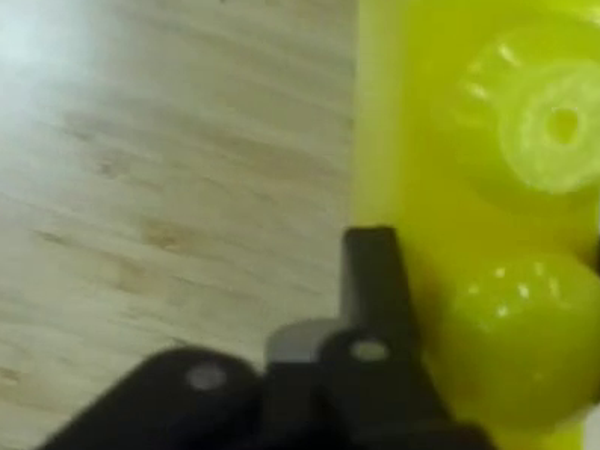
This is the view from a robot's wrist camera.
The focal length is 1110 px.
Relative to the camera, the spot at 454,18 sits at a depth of 0.146 metres.
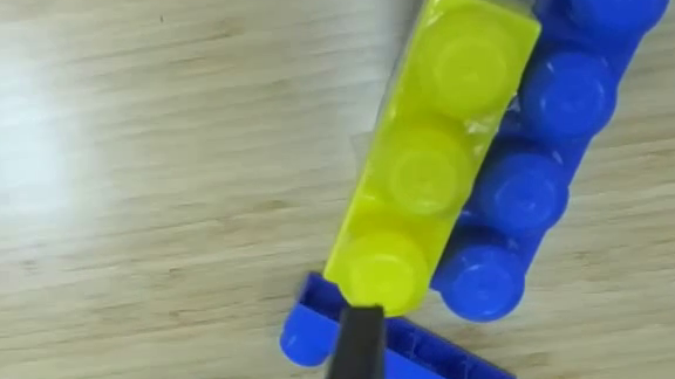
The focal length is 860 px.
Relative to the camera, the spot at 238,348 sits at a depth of 0.469 metres.
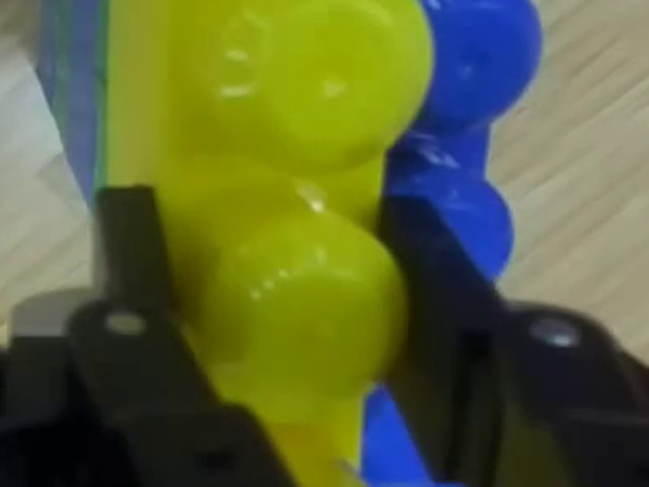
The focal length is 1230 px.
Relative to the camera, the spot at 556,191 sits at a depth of 0.403 metres.
